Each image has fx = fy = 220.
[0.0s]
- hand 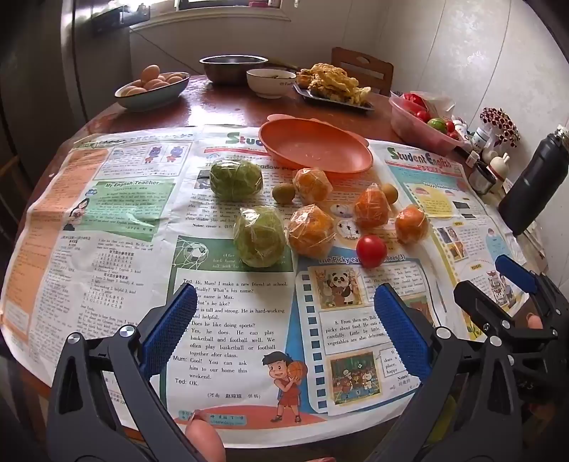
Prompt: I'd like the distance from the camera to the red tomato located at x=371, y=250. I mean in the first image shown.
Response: 182 mm

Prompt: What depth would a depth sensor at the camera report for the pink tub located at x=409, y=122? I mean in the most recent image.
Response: 365 mm

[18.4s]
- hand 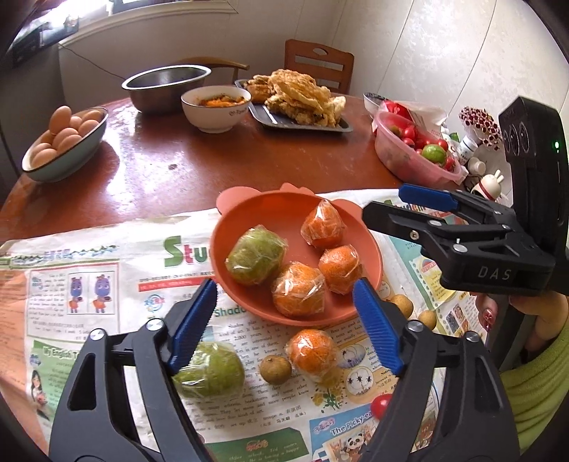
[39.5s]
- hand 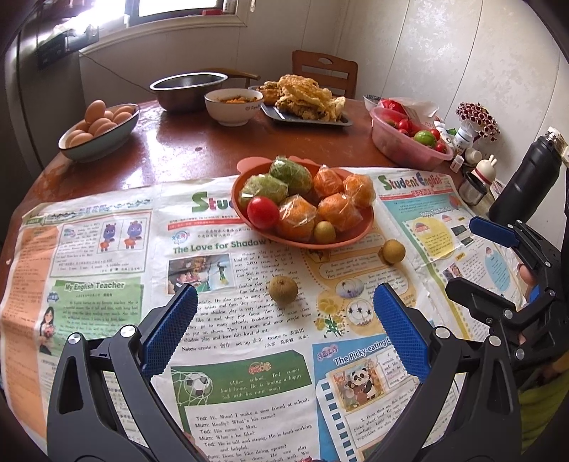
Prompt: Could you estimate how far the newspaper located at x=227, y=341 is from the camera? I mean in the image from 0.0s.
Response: 137 mm

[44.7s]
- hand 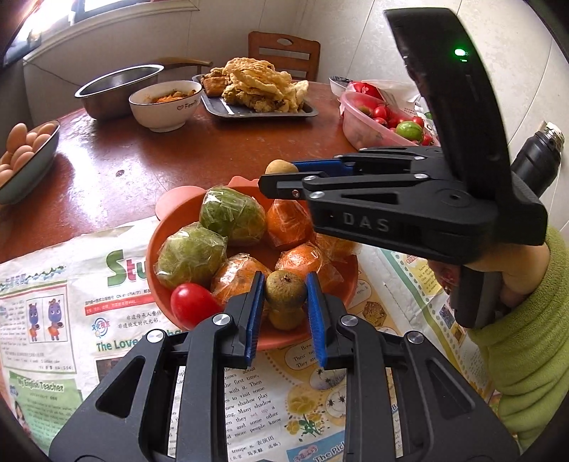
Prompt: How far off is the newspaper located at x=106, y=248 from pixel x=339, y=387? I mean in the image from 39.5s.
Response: 257 mm

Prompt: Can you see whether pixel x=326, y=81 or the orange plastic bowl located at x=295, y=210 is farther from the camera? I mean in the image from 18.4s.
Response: pixel x=326, y=81

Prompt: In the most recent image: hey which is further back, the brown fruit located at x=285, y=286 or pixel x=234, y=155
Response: pixel x=234, y=155

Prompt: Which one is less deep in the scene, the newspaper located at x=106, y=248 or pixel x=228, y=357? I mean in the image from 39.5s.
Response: pixel x=228, y=357

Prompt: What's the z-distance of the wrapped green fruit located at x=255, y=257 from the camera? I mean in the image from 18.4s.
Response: 157 mm

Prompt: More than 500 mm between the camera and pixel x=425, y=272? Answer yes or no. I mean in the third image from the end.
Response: no

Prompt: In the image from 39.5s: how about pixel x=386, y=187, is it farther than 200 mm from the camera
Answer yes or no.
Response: yes

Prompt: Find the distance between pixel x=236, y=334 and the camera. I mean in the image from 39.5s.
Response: 155 mm

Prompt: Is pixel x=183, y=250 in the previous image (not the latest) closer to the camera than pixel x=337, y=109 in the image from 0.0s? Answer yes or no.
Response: yes

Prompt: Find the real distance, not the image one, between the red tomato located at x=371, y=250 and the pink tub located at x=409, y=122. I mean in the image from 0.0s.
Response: 352 mm

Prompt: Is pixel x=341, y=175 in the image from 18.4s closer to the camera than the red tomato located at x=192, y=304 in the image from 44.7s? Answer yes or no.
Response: no

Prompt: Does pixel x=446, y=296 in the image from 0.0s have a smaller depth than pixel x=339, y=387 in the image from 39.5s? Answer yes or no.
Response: no

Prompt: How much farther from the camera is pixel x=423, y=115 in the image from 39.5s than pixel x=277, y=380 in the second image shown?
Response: 300 mm

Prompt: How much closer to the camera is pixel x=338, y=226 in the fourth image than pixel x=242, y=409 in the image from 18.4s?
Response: 28 mm

